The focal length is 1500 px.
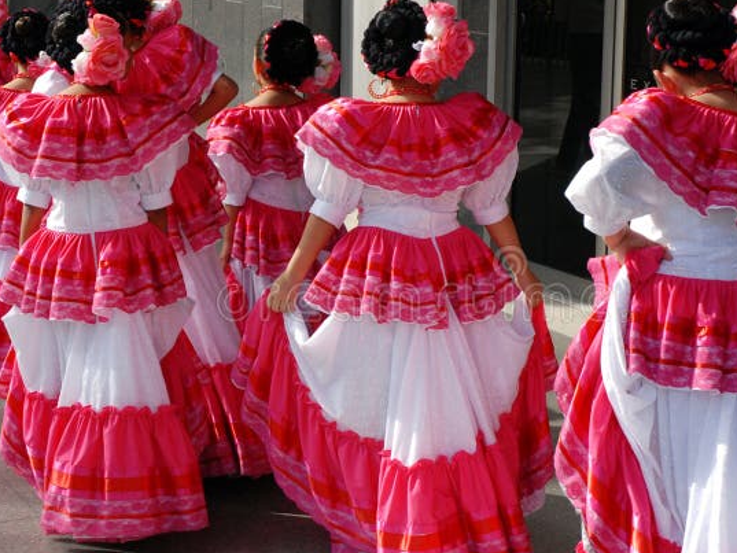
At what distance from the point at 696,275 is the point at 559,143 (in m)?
5.11

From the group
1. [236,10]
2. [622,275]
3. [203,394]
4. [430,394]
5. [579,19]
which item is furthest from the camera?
[236,10]

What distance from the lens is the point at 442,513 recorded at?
16.6 feet

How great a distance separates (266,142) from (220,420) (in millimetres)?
1159

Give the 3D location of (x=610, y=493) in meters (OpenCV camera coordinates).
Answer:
(0.70, 0.63, 4.32)

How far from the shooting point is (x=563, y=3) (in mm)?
9102

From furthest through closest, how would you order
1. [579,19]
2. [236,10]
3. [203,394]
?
[236,10], [579,19], [203,394]

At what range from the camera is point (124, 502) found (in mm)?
5400

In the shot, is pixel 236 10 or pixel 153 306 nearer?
pixel 153 306

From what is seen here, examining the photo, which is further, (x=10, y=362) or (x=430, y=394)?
(x=10, y=362)

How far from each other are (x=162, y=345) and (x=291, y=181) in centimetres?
93

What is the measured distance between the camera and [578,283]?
9271 millimetres

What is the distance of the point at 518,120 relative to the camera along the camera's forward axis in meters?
9.64

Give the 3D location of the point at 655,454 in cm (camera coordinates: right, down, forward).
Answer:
(82, 51, 428)

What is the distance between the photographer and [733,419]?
418 cm

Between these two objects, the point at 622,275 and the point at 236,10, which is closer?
the point at 622,275

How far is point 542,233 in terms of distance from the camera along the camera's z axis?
9.50 m

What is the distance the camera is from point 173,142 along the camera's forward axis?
5540 millimetres

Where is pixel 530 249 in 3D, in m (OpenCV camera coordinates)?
(1.05, -0.18, 9.66)

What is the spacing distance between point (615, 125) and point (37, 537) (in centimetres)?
282

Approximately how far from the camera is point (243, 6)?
11.5m

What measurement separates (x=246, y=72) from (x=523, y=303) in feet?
21.2

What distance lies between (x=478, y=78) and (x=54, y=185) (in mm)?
4717
